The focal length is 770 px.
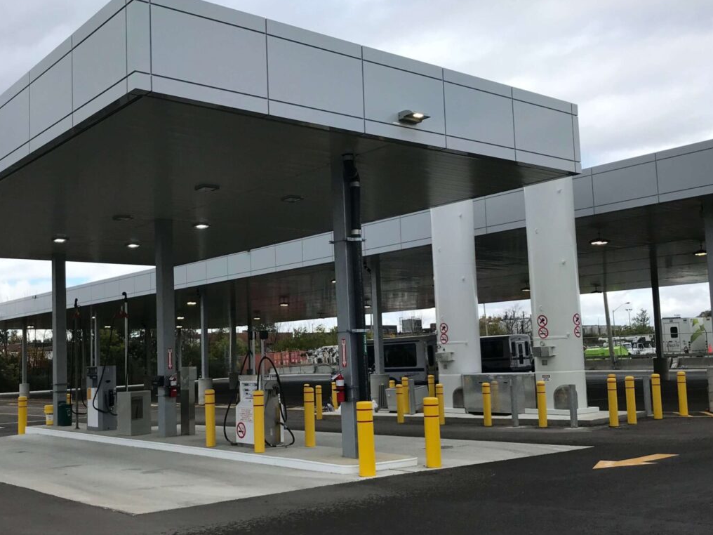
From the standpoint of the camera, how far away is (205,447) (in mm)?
14518

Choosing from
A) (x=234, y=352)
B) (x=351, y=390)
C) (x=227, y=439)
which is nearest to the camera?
(x=351, y=390)

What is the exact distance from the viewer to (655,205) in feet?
64.7

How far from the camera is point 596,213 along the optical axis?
2079cm

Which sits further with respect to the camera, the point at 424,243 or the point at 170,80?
the point at 424,243

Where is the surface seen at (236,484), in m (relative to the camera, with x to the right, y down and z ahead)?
(-1.72, 3.10, 10.81)

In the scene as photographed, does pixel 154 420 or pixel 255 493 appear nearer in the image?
pixel 255 493

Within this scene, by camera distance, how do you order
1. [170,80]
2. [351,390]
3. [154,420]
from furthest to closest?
1. [154,420]
2. [351,390]
3. [170,80]

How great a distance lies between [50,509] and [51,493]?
1.29 meters

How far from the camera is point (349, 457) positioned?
1222 centimetres

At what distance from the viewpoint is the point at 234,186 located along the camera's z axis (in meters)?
14.6

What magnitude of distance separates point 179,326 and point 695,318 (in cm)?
4253

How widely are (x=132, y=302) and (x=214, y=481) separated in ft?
102

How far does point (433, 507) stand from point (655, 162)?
533 inches

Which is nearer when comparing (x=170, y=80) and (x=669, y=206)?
(x=170, y=80)

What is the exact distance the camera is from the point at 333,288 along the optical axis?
36598mm

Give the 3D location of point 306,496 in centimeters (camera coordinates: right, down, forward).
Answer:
(-64, 291, 965)

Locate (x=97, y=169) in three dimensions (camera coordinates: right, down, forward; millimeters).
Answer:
(-4304, -1633, 12583)

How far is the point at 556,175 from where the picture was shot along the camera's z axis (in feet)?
47.1

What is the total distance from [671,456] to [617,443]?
76.0 inches

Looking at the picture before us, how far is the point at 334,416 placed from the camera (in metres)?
23.1

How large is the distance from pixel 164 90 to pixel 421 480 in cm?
614

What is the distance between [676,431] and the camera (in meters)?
15.4
